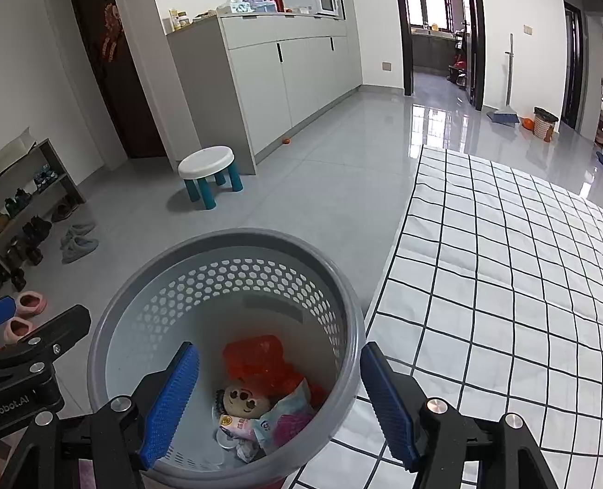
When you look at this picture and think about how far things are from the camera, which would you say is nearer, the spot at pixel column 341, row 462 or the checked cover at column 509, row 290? The spot at pixel column 341, row 462.
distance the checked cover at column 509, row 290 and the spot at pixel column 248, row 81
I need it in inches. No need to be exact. ~52 inches.
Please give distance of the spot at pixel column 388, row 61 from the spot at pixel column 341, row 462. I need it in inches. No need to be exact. ~125 inches.
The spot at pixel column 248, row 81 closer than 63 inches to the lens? Yes.
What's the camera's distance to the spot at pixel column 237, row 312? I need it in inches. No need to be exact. ~15 inches.
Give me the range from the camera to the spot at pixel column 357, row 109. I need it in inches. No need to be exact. ~85 inches.
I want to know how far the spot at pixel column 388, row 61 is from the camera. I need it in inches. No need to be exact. ~95 inches.
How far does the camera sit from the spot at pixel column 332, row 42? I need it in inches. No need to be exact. ~72 inches.
